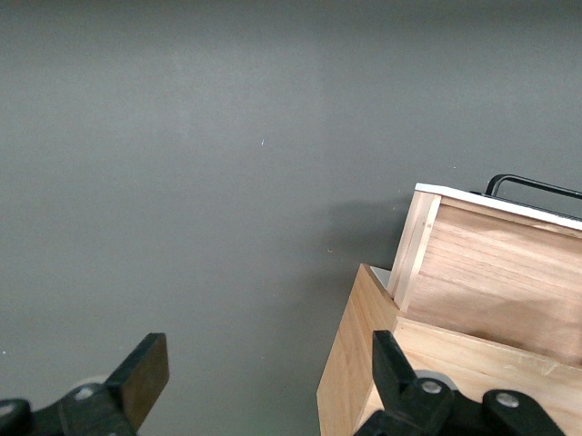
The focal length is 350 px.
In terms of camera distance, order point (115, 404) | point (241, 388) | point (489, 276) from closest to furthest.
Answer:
point (115, 404) → point (489, 276) → point (241, 388)

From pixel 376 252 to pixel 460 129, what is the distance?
0.766ft

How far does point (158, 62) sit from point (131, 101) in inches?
2.85

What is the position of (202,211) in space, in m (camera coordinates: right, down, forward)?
(-0.147, -0.017, 0.568)

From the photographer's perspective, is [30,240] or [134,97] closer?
[134,97]

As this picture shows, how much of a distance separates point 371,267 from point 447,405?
1.583 ft

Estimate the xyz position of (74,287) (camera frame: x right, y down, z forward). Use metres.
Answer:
(-0.371, 0.111, 0.589)

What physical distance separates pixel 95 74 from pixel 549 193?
738mm

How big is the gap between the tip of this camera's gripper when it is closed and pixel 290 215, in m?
0.41

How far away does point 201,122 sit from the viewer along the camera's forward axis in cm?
54.3

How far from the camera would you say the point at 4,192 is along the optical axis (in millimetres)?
559

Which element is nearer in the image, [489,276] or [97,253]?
[489,276]

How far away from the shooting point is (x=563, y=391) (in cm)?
39.1

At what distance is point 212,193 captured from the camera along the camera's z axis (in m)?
0.56

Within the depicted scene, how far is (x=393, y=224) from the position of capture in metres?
0.57

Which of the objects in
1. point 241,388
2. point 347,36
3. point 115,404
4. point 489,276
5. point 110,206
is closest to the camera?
point 115,404

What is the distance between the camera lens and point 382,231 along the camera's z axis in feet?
1.89

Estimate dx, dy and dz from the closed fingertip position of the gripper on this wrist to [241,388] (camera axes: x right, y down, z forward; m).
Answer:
(-0.083, 0.236, 0.463)

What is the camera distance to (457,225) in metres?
0.45

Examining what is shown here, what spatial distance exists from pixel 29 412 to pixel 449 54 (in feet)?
2.01

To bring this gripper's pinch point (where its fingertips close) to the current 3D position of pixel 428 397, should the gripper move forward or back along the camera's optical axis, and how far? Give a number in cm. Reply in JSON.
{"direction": "back", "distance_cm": 6.4}

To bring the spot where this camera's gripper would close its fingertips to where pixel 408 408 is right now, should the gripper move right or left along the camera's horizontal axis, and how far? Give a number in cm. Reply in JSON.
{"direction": "right", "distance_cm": 4.2}

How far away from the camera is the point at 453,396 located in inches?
3.96

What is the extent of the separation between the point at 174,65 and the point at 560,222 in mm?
552

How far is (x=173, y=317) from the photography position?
0.60 meters

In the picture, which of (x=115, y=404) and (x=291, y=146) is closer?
(x=115, y=404)

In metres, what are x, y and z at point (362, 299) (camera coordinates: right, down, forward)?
(0.102, 0.116, 0.525)
